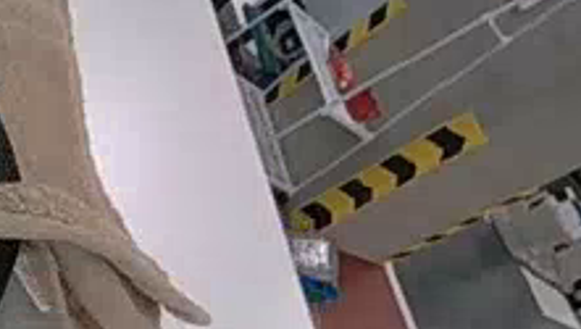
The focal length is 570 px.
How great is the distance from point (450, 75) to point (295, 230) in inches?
32.64

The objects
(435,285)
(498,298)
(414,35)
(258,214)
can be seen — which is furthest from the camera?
(498,298)

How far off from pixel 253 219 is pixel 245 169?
0.163ft

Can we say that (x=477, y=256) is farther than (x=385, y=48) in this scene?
Yes

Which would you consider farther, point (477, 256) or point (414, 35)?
point (477, 256)

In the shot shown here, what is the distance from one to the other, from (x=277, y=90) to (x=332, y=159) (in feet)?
1.587

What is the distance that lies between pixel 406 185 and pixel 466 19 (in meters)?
0.633

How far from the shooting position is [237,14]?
299.4cm

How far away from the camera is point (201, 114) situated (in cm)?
45.2

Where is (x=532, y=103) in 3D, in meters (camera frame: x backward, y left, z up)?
(-2.009, -0.781, 0.193)

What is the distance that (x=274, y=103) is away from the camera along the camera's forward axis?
2593mm

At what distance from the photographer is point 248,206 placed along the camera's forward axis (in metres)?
0.435

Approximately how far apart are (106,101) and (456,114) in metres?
1.878

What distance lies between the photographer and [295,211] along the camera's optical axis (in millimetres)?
2353

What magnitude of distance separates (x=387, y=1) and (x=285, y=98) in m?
0.571

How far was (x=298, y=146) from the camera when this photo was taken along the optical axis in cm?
244.0

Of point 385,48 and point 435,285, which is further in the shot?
point 435,285

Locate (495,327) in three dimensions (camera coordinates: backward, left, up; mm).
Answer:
(-4207, -1440, -1168)

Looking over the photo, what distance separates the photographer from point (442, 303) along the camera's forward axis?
3551 mm

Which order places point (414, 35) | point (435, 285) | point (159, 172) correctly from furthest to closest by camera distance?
point (435, 285), point (414, 35), point (159, 172)

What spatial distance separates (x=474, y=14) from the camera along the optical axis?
7.182 feet

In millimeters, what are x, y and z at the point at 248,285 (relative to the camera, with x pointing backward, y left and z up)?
(-380, 29, -82)

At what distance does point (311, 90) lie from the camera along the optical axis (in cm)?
249.6
